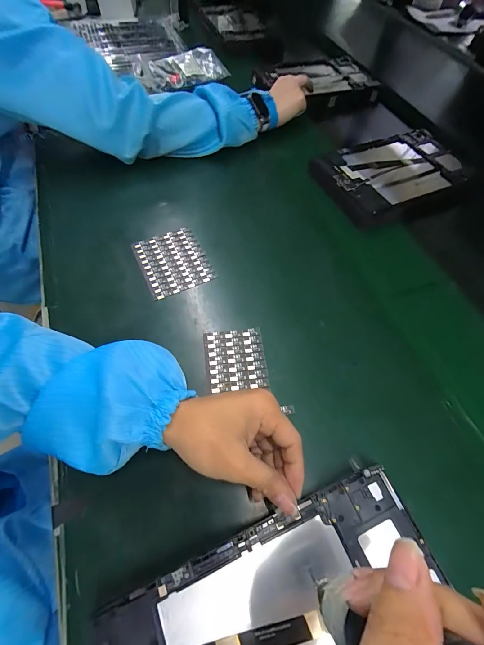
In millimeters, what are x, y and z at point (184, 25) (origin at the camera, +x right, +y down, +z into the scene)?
(-169, -870, 884)

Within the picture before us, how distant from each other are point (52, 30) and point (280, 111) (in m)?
0.36

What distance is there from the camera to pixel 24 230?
610mm

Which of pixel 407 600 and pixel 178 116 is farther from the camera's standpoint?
pixel 178 116

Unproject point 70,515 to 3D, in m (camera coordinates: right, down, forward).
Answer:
(-0.147, 0.166, 0.259)

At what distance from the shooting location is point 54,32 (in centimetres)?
37.8

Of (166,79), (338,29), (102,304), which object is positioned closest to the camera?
(102,304)

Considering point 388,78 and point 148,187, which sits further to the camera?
point 388,78

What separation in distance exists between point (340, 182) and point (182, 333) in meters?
0.34

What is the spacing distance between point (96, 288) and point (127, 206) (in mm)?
157

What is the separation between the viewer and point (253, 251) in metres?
0.41

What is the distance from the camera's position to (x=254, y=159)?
0.54 m

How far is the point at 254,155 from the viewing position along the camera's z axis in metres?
0.54

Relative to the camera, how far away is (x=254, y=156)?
54.3cm

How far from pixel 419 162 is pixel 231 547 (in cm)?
60.6

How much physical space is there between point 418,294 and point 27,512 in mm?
519

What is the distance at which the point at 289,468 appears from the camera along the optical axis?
9.02 inches

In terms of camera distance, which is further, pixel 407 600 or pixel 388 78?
pixel 388 78

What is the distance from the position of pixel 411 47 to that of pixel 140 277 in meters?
1.30

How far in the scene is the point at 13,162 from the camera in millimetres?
548

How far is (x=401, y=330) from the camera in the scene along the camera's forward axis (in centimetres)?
36.6

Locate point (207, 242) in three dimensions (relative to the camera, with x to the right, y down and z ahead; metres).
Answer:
(-0.047, -0.109, 0.414)

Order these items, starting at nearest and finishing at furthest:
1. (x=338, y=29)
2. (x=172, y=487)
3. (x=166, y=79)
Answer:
(x=172, y=487)
(x=166, y=79)
(x=338, y=29)
